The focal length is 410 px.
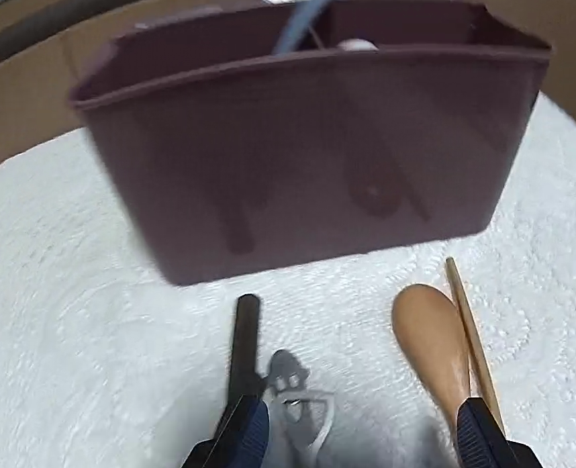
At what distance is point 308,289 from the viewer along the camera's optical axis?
0.619 feet

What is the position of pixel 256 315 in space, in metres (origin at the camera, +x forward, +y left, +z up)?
(0.180, 0.014, -0.035)

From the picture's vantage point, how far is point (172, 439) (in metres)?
0.146

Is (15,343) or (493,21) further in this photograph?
(15,343)

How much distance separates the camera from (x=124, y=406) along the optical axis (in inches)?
6.21

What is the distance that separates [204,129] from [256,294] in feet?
0.270

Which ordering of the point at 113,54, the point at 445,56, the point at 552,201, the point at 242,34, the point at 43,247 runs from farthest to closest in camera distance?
1. the point at 43,247
2. the point at 552,201
3. the point at 242,34
4. the point at 113,54
5. the point at 445,56

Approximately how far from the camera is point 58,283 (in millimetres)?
210

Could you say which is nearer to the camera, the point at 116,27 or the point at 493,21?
the point at 493,21

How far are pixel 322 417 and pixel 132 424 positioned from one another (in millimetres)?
81

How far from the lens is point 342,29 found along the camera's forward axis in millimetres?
186

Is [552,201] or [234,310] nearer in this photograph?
[234,310]

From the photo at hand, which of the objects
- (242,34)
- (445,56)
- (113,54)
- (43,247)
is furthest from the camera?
(43,247)

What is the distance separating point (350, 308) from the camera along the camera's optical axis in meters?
0.178

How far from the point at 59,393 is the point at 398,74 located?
7.71 inches

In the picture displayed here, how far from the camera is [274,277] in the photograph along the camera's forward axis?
195 mm

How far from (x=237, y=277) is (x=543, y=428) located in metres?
0.153

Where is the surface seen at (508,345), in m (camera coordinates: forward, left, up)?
(0.156, -0.095, -0.047)

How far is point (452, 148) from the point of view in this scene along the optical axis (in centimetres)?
15.7

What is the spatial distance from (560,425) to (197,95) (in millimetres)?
184

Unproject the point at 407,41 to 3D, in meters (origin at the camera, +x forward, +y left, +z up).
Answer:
(0.192, -0.057, 0.101)

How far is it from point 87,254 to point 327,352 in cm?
15.1

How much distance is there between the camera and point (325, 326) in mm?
174
